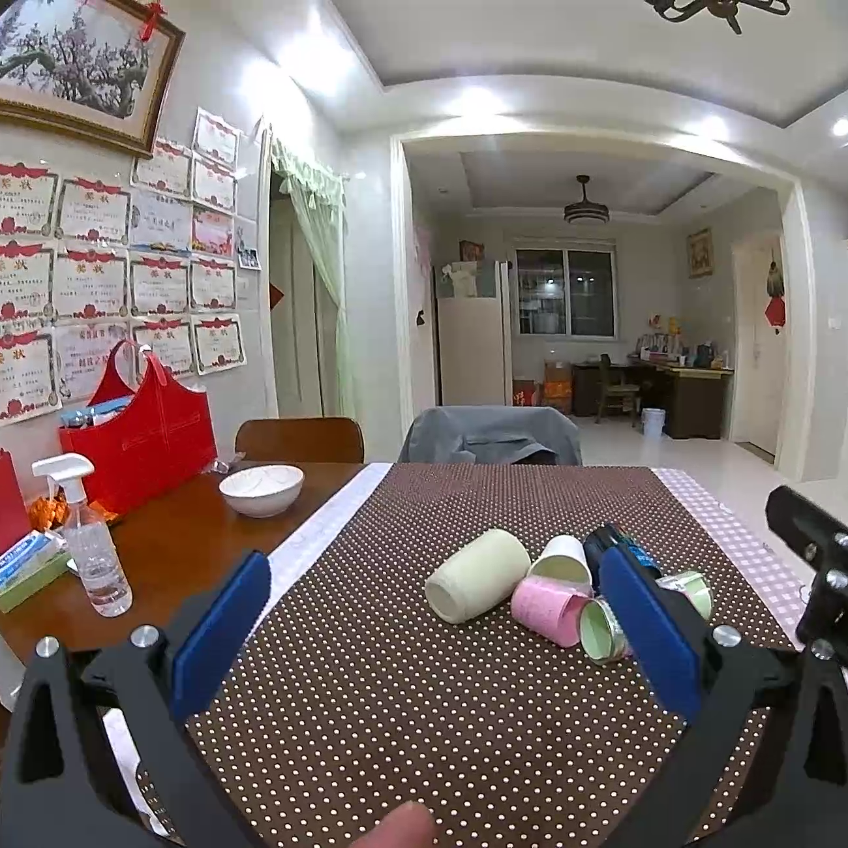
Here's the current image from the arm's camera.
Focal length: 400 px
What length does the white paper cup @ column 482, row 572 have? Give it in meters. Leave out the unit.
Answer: 0.122
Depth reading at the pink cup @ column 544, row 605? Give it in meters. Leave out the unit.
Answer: 0.357
